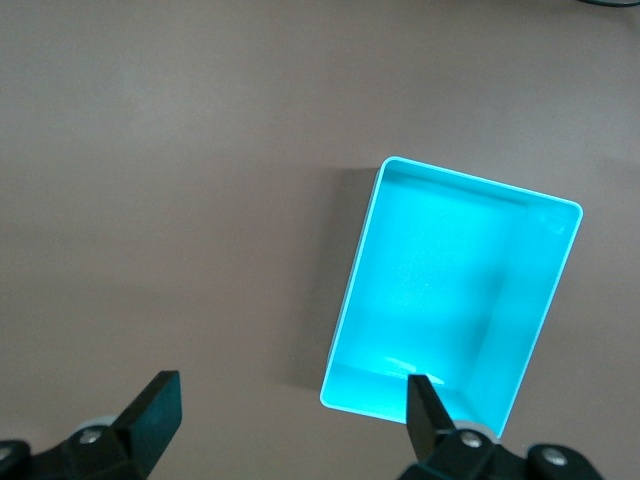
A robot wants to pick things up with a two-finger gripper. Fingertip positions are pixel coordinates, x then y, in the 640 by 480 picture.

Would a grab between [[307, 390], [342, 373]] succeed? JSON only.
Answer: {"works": true}

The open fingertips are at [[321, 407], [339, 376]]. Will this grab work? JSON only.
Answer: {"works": true}

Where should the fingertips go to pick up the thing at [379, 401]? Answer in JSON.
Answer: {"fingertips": [[321, 317], [345, 363]]}

